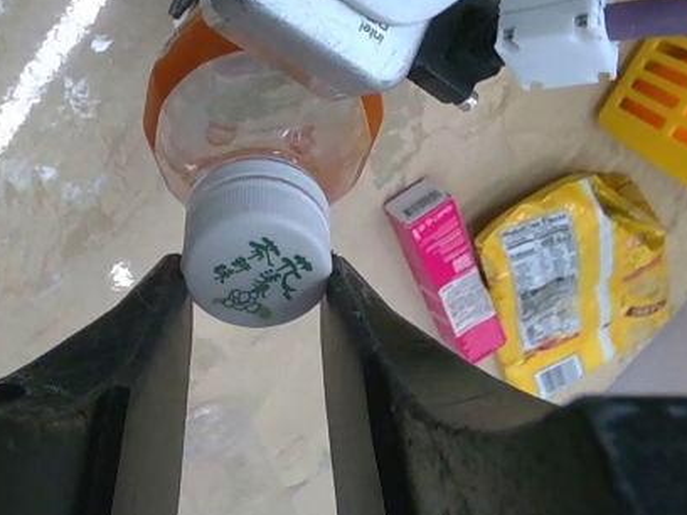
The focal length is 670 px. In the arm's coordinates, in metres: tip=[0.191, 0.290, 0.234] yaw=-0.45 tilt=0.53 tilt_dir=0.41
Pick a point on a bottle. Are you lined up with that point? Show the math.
Bottle: at (255, 150)
Where the gripper would land: (256, 266)
Error right in the image ≈ 0.003 m
Error up in the image ≈ 0.024 m
Image right, in the arm's axes = (cos(yaw), sin(yaw)) = (cos(-0.45), sin(-0.45)) = (0.900, -0.435)
Image up, in the arm's axes = (-sin(yaw), cos(yaw)) = (0.435, 0.900)
Move = error right · image right + error up · image up = 0.003 · (0.900, -0.435) + 0.024 · (0.435, 0.900) = (0.013, 0.020) m
New position = tip + move = (0.191, 0.290) + (0.013, 0.020) = (0.204, 0.310) m
Distance to move = √(0.013² + 0.020²) = 0.024 m
Lined up (within 0.02 m)? 0.024 ≥ 0.02, so no
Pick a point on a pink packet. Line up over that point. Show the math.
Pink packet: at (423, 211)
Where the gripper would land: (256, 266)
Error right in the image ≈ 0.184 m
Error up in the image ≈ -0.126 m (measured parallel to the ground, though from here the point appears above the landing spot)
Image right, in the arm's axes = (cos(yaw), sin(yaw)) = (cos(-0.45), sin(-0.45)) = (0.900, -0.435)
Image up, in the arm's axes = (-sin(yaw), cos(yaw)) = (0.435, 0.900)
Move = error right · image right + error up · image up = 0.184 · (0.900, -0.435) + (-0.126) · (0.435, 0.900) = (0.111, -0.193) m
New position = tip + move = (0.191, 0.290) + (0.111, -0.193) = (0.302, 0.097) m
Distance to move = √(0.111² + (-0.193)²) = 0.223 m
Lined up before moving (within 0.02 m)? 0.223 ≥ 0.02, so no
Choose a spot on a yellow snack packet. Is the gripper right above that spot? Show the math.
Yellow snack packet: at (573, 260)
Where the gripper would land: (256, 266)
Error right in the image ≈ 0.310 m
Error up in the image ≈ -0.184 m
Image right, in the arm's axes = (cos(yaw), sin(yaw)) = (cos(-0.45), sin(-0.45)) = (0.900, -0.435)
Image up, in the arm's axes = (-sin(yaw), cos(yaw)) = (0.435, 0.900)
Move = error right · image right + error up · image up = 0.310 · (0.900, -0.435) + (-0.184) · (0.435, 0.900) = (0.199, -0.300) m
New position = tip + move = (0.191, 0.290) + (0.199, -0.300) = (0.390, -0.010) m
Distance to move = √(0.199² + (-0.300)²) = 0.360 m
Lined up (within 0.02 m)? 0.360 ≥ 0.02, so no
